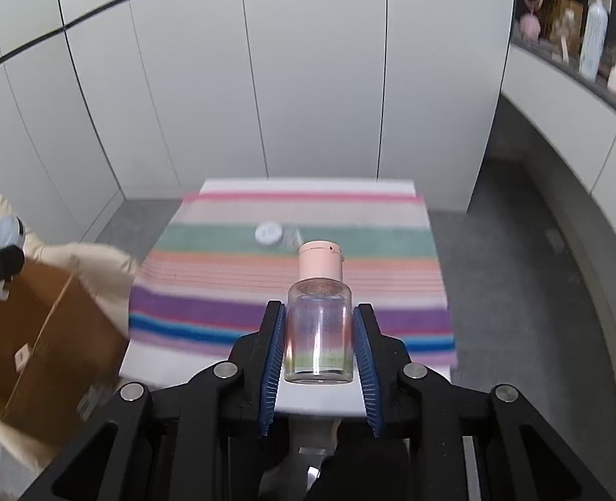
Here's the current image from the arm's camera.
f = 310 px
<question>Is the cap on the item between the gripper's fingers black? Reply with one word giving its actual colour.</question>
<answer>Pink</answer>
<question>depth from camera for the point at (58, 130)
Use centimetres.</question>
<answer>97.5</answer>
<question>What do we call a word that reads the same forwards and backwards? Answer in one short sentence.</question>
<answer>It is called a palindrome.</answer>
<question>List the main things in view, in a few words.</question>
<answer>Clear bottle, gripper, striped mat, cardboard box, white panels</answer>
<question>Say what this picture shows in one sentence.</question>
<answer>A gripper with dark blue fingers holds a clear bottle above a striped mat on a grey floor, with white panels behind.</answer>
